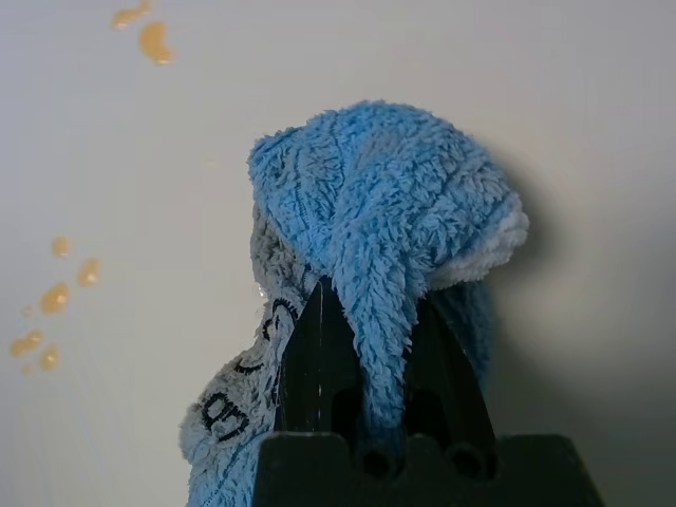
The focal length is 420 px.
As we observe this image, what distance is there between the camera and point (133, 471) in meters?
0.169

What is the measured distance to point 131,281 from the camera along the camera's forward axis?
0.191 m

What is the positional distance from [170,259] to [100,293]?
1.64 inches

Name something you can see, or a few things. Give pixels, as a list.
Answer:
- blue rag (379,202)

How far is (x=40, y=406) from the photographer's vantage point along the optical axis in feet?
0.643

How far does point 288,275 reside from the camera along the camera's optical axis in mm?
126

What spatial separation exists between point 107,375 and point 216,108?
13.2 centimetres

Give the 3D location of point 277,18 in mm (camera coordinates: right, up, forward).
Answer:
(-26, 110, 195)

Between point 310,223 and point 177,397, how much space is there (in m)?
0.105

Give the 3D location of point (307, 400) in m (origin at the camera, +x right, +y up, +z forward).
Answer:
(-0.005, -0.029, 0.080)

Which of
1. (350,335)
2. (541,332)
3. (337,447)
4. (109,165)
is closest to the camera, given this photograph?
(337,447)

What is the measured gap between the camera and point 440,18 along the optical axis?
0.175 m

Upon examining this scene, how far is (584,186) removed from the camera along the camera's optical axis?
0.502 ft

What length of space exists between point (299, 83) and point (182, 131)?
2.43 inches

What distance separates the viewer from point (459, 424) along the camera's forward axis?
75 millimetres

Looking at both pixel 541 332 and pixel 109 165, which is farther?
pixel 109 165

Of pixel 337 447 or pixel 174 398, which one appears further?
pixel 174 398

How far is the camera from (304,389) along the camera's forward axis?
82 mm
